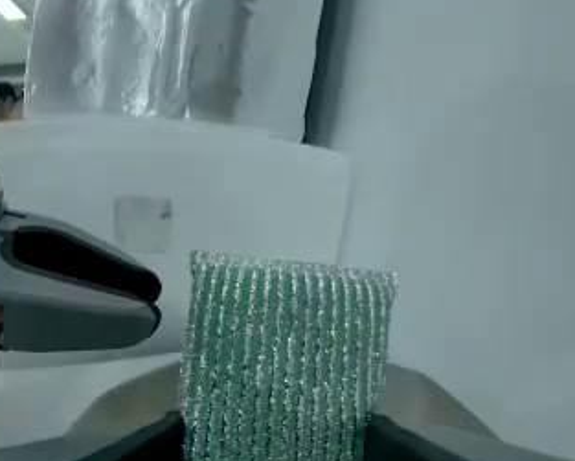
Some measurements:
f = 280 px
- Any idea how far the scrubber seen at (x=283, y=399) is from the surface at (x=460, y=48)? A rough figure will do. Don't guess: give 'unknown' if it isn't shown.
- 349 mm
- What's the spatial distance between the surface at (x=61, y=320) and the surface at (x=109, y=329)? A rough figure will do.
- 24 mm
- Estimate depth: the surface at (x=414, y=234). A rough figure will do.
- 288 mm
